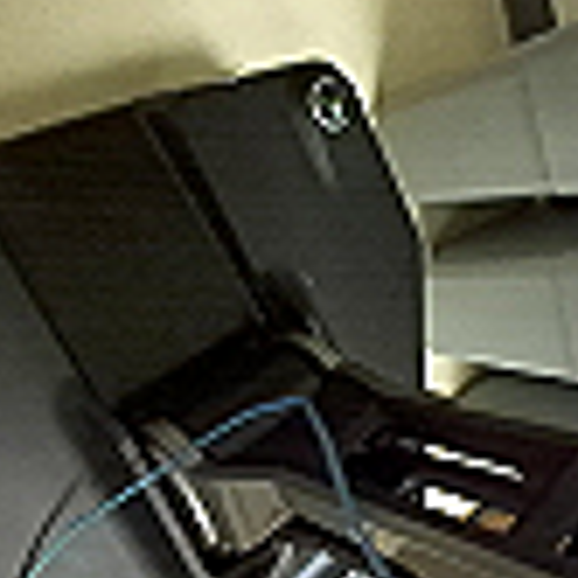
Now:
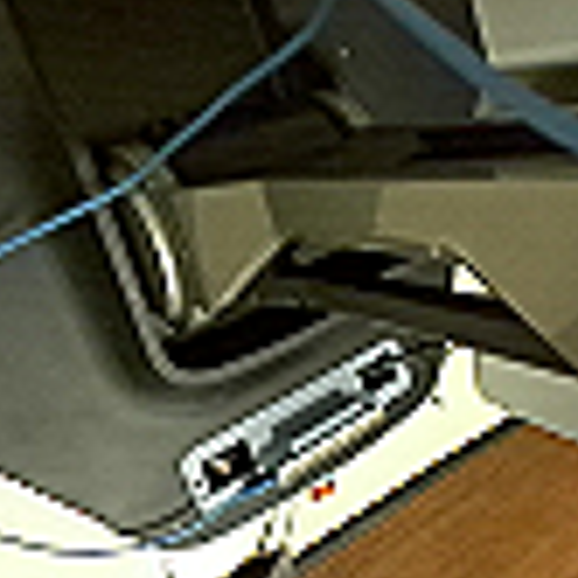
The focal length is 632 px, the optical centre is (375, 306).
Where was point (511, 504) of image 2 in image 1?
hidden
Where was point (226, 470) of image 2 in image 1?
out of view
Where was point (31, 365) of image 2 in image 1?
out of view
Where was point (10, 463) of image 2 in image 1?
out of view
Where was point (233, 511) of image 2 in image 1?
out of view
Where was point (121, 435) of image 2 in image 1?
out of view
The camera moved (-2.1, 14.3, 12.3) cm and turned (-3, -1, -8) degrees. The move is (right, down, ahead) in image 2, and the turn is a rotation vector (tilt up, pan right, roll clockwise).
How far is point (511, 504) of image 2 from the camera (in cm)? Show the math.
Match in image 1: hidden, so can't triangulate
Depth: about 134.2 cm
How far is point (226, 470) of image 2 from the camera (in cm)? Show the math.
Match in image 1: out of view, so can't triangulate
Depth: about 49.3 cm
